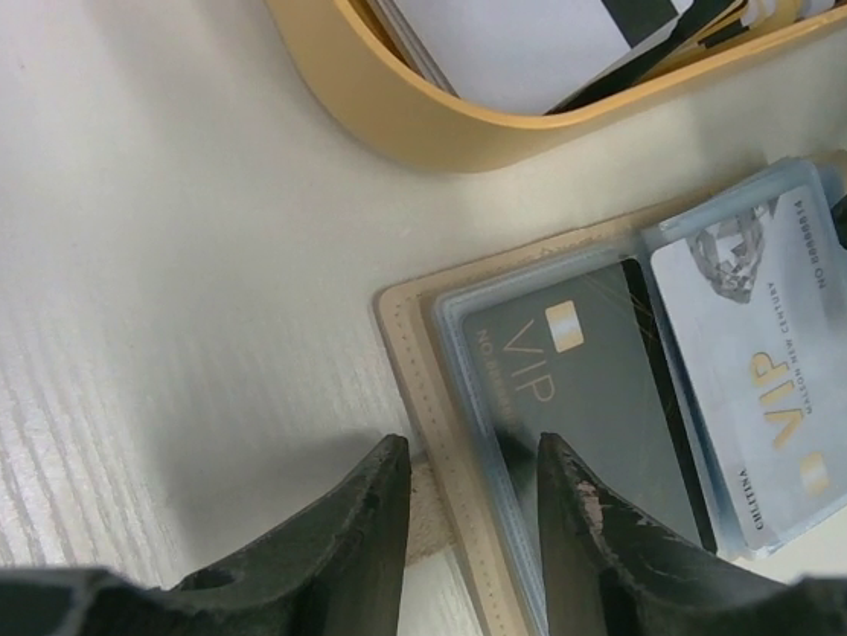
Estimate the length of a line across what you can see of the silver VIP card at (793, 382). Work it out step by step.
Physical size ~ 9.7 cm
Endpoints: (732, 189), (834, 510)
Size in the image = sqrt((834 - 732)**2 + (510 - 189)**2) = 337 px
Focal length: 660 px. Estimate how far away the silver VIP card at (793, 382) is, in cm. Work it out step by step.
Distance = focal length * physical size / size in the image = 660 * 9.7 / 337 = 19.0 cm
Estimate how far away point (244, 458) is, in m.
0.139
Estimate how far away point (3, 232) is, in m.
0.122
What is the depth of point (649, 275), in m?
0.169
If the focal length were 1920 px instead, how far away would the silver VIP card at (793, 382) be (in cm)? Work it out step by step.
Distance = focal length * physical size / size in the image = 1920 * 9.7 / 337 = 55.3 cm
